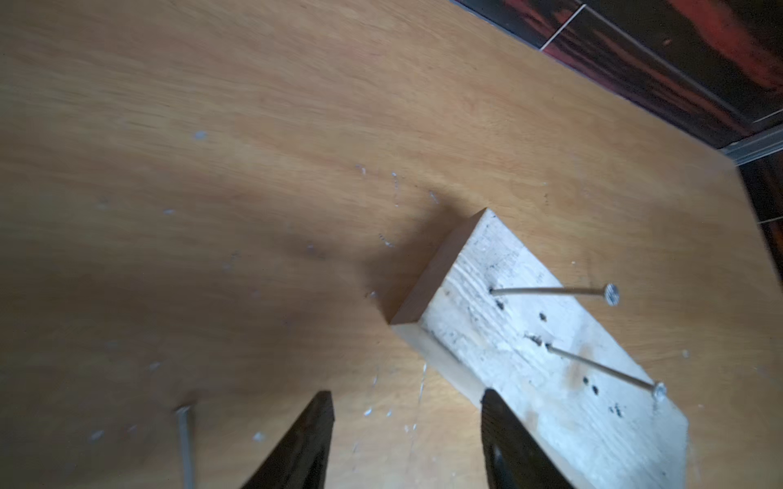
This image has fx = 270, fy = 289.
offset to the wooden block, gripper frame: 11.9 cm right, 7.0 cm down, 3.0 cm forward
